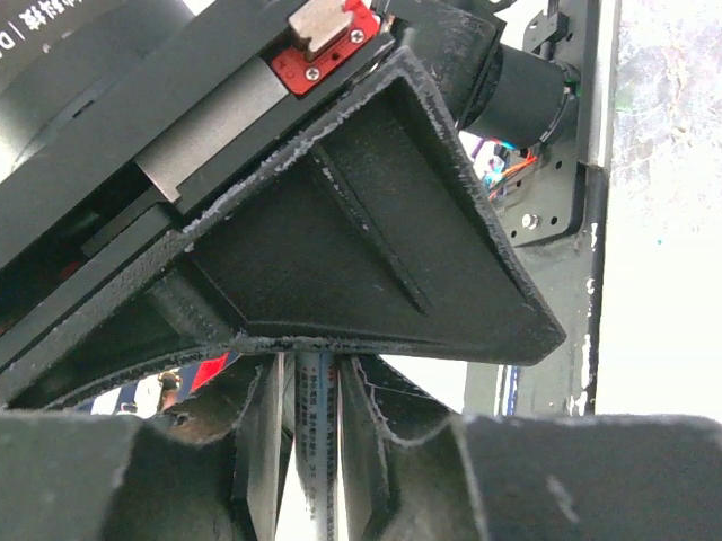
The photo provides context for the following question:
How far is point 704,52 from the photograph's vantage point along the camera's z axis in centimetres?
27.1

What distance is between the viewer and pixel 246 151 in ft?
0.270

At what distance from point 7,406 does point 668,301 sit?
0.275 m

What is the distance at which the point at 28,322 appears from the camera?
0.079 m

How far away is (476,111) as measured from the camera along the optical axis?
33.3 centimetres

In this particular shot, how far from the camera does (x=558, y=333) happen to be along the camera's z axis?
0.121 metres

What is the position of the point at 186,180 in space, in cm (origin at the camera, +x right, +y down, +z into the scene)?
(-3.0, -1.5, 8.1)

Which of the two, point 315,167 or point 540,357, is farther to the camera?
point 540,357

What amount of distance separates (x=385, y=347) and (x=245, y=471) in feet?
0.167

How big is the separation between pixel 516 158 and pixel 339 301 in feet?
1.043

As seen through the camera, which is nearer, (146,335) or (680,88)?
(146,335)

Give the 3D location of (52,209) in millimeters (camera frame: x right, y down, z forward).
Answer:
(-50, -10, 74)

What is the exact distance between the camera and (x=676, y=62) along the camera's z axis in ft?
0.938

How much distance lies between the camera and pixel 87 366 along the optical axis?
8.9cm

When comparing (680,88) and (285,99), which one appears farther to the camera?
(680,88)

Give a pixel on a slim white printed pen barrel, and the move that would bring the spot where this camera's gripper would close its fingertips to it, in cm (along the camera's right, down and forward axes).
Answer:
(314, 423), offset (0.4, 2.0, -3.2)

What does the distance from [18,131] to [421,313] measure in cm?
8.7

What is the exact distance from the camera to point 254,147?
0.082 m
